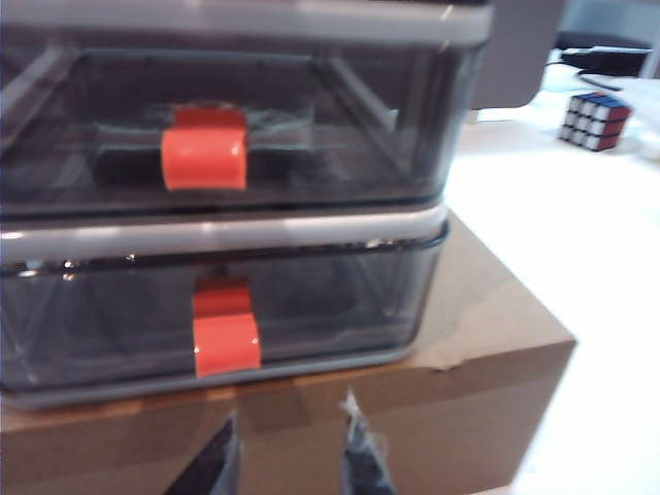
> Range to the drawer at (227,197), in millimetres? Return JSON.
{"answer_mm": 119}
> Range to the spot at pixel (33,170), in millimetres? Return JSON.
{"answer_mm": 103}
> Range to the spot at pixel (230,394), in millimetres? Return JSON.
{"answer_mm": 145}
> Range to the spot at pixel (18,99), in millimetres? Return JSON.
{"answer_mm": 96}
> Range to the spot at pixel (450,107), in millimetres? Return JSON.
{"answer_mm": 130}
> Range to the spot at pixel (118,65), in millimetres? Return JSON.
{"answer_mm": 96}
